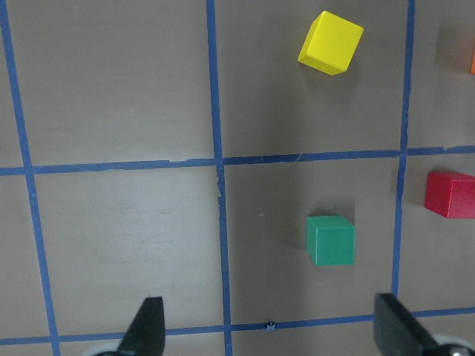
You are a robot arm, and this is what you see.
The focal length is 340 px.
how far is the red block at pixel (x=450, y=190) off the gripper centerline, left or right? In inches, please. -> From here, 9.5 in right.
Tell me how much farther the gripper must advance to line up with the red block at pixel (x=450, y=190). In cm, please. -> 26.0 cm ahead.
